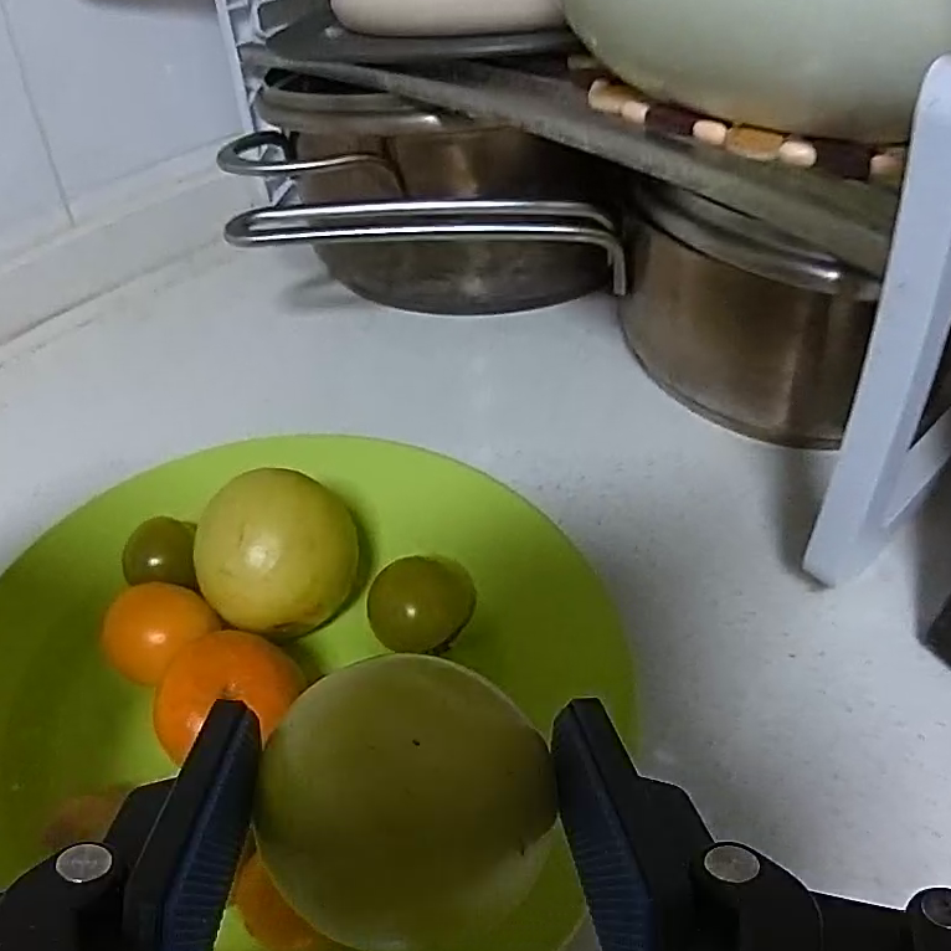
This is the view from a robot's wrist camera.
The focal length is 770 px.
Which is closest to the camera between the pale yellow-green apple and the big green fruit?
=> The big green fruit.
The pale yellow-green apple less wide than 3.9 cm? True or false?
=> False.
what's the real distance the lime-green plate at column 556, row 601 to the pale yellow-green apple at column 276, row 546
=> Roughly 8.2 cm.
